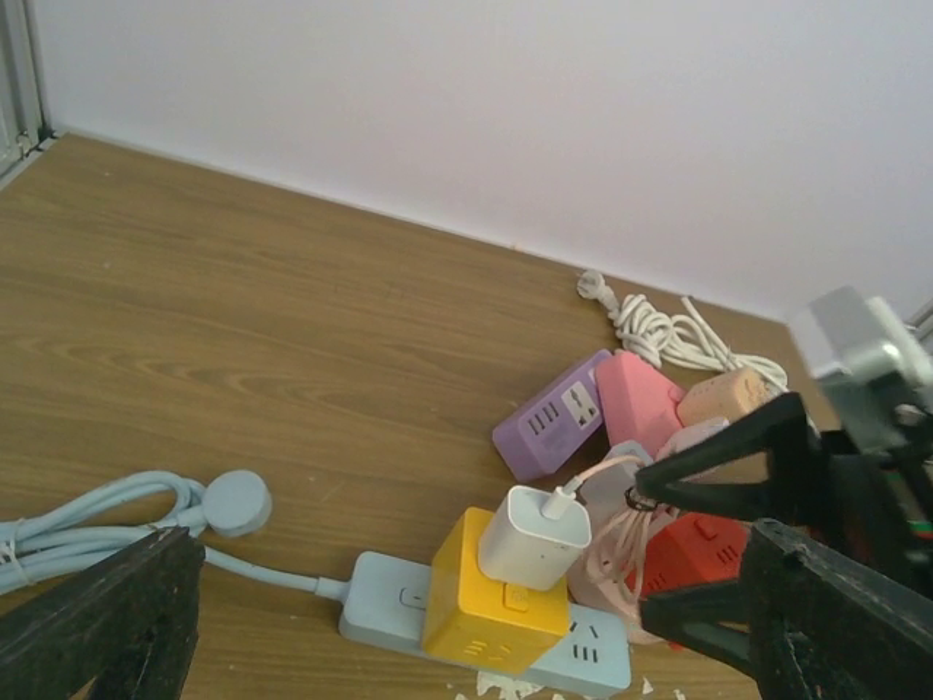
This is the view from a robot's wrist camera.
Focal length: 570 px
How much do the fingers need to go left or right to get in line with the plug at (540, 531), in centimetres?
3.3 cm to the right.

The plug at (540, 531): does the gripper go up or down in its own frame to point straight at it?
Down.

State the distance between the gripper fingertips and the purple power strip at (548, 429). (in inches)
About 13.8 in.

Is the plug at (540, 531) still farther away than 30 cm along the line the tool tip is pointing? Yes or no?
No.

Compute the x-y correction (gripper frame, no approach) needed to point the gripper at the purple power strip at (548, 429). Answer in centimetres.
6.4 cm to the right; 16.8 cm down.

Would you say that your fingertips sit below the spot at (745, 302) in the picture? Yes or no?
Yes.

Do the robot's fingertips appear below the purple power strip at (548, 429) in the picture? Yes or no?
Yes.

